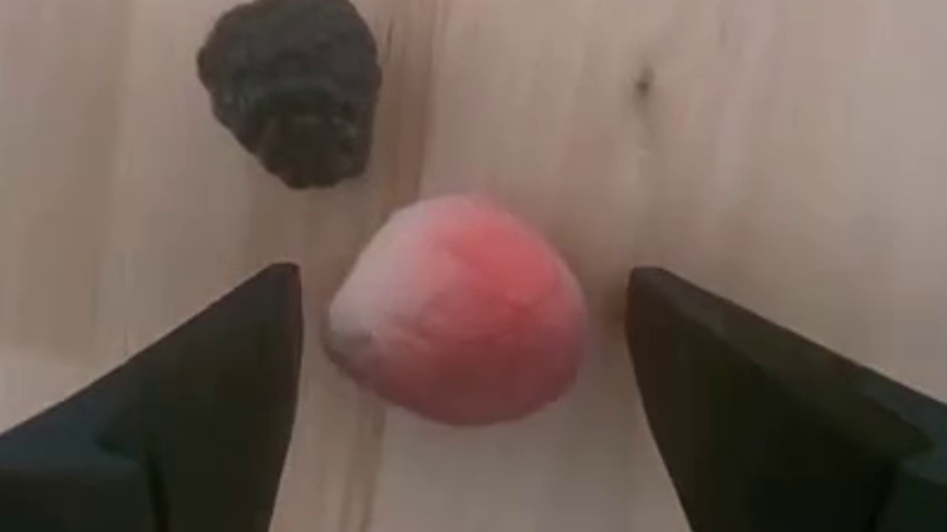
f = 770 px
Query: Give an estimate of the distance between the dark bumpy berry seen at [288, 53] and the pink ball seen at [456, 324]. [cm]
Result: about 3.8 cm
Query: Planning a pinch grasp on the pink ball seen at [456, 324]: how wide is it, in cm?
Result: about 3.0 cm
Query: How far does the camera sit from the pink ball seen at [456, 324], in cm?
Result: about 8.6 cm
